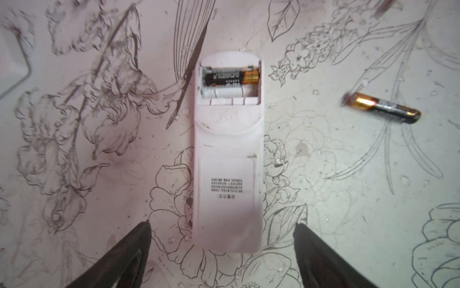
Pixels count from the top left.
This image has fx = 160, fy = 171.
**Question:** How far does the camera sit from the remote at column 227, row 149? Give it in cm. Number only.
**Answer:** 12.7

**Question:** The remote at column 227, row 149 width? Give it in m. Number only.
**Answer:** 0.054

